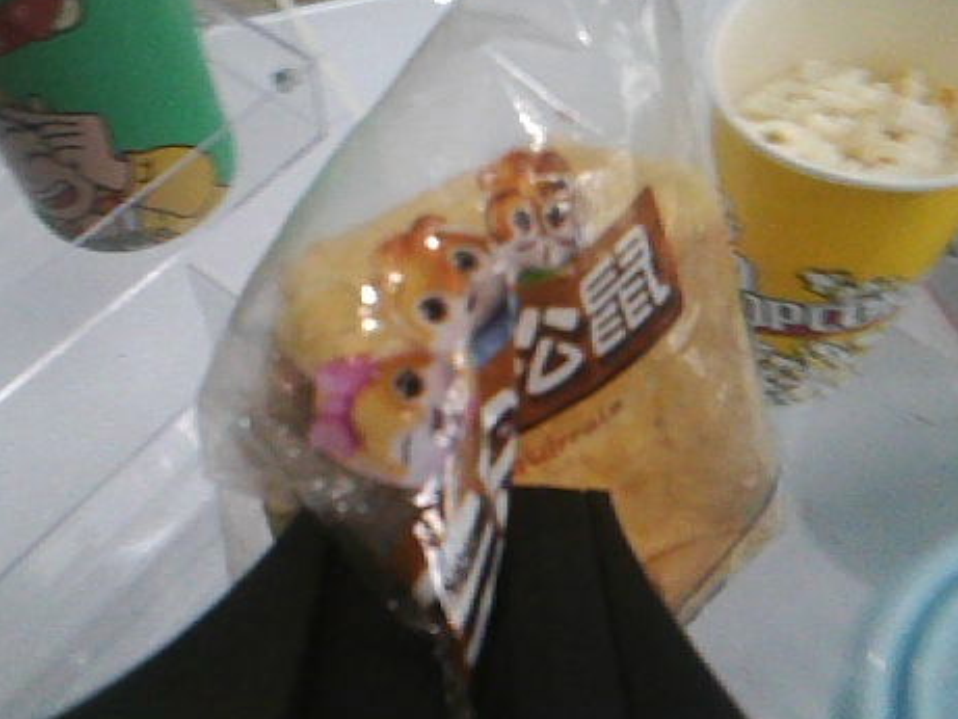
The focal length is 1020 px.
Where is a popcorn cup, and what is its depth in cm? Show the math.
Pixel: (834, 240)
Opposite edges: (710, 52), (944, 246)
Size in the image = √((944 − 710)² + (246 − 52)²) = 304 px
Actual size ≈ 10.9 cm
Distance from the camera = focal length × actual size / size in the image = 1020 × 10.9 / 304 = 36.6 cm
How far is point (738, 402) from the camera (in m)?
0.143
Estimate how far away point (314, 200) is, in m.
0.120
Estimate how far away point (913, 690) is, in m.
0.232
